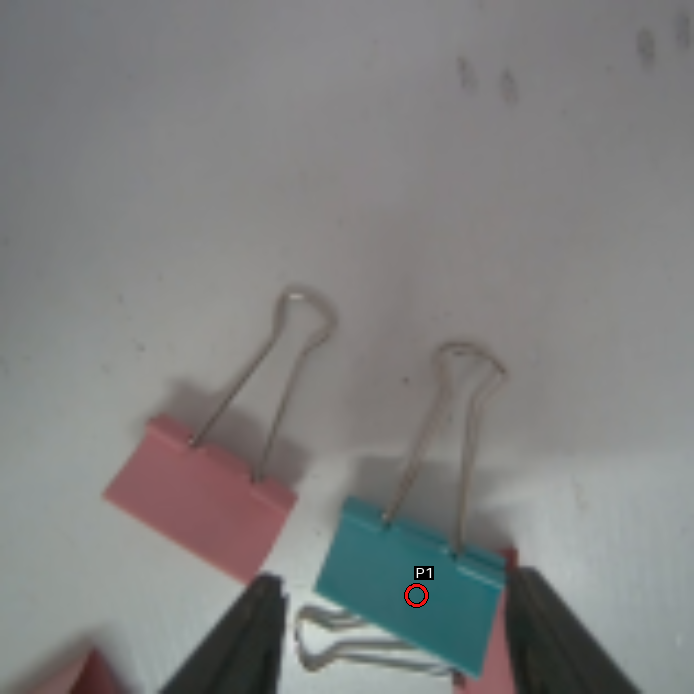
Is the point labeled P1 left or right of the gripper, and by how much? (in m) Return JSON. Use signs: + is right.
{"right_m": 0.011}
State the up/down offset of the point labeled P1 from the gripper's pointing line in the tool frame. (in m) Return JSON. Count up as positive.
{"up_m": -0.017}
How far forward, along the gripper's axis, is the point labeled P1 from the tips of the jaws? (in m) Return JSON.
{"result_m": 0.009}
